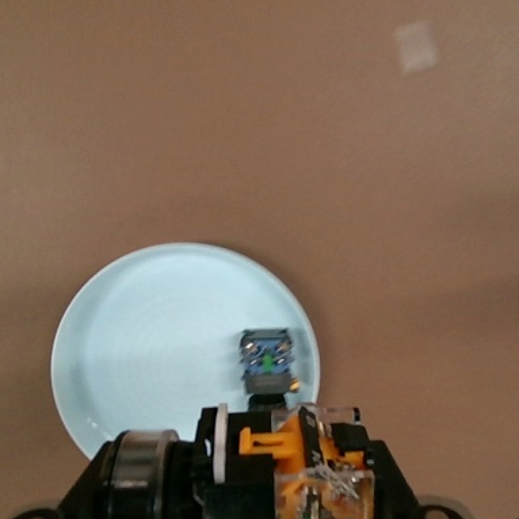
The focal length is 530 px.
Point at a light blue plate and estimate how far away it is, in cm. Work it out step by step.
Pixel: (148, 334)
Edge pixels: (51, 380), (299, 303)
Size in pixels = sqrt((299 - 51)^2 + (380 - 303)^2) = 260 px
True size: about 18.0 cm
Distance = focal length * true size / size in pixels = 530 * 18.0 / 260 = 36.7 cm
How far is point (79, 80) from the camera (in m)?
0.355
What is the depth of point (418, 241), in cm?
37.9
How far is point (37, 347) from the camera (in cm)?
37.9
